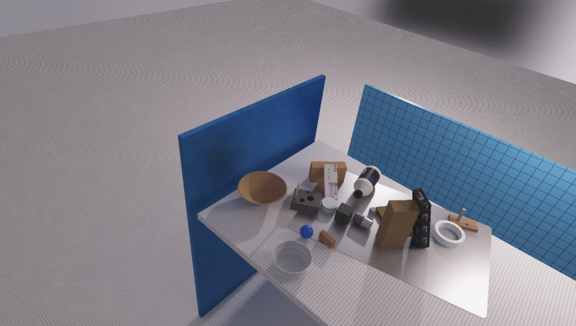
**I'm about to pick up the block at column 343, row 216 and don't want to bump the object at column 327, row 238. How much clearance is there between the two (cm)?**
8.4 centimeters

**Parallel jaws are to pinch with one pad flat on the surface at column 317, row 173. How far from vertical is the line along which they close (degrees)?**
90°

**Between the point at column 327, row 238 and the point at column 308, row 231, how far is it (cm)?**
6.3 centimeters

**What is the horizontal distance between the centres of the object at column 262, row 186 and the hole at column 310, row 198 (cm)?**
16.6 centimeters

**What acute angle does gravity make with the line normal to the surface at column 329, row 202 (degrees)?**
0°

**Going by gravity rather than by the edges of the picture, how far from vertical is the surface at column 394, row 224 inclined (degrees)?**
0°

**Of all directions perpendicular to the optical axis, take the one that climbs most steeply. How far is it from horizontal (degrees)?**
52°

